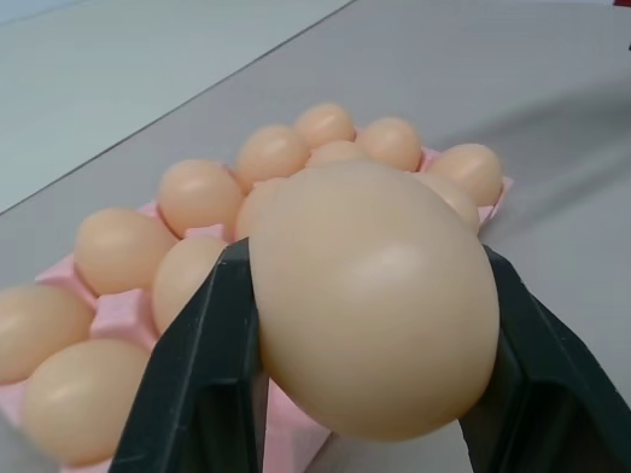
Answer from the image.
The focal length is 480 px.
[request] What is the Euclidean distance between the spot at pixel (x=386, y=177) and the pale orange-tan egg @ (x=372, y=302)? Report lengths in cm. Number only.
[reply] 2.3
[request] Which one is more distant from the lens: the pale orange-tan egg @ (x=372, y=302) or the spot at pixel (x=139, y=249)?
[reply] spot at pixel (x=139, y=249)
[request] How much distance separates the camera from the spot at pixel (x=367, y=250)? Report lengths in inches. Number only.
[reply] 2.6
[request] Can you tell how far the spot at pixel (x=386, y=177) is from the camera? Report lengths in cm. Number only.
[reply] 7.7
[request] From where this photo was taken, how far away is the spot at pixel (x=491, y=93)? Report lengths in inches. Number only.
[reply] 15.6
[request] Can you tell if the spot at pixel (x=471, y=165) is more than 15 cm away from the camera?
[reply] yep
